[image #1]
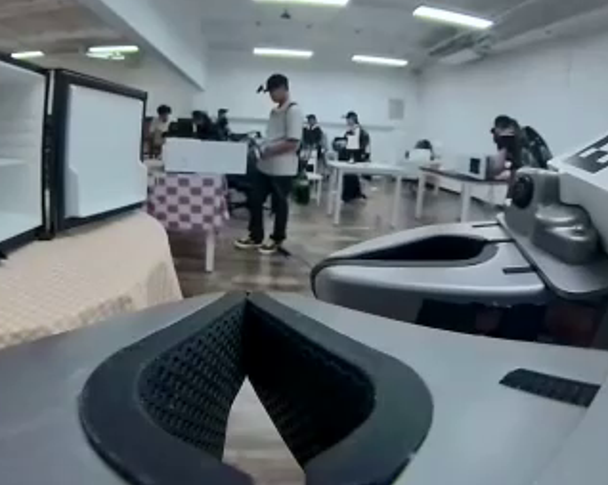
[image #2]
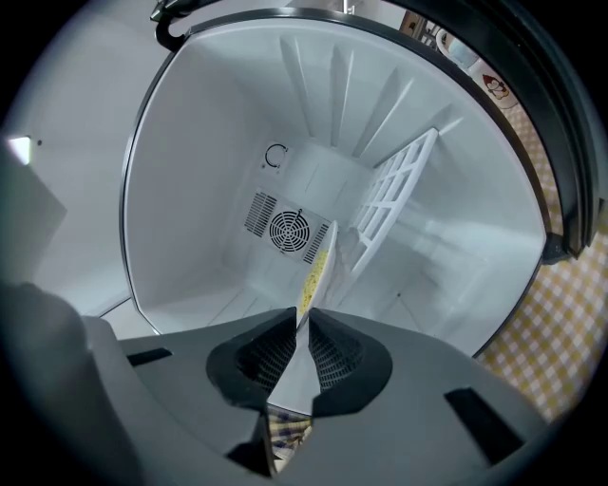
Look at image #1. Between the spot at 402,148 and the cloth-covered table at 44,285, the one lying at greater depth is the spot at 402,148.
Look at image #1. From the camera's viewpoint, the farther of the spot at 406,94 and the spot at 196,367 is the spot at 406,94.
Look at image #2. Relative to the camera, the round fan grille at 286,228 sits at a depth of 0.28 m.
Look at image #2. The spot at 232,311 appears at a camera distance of 0.25 m.
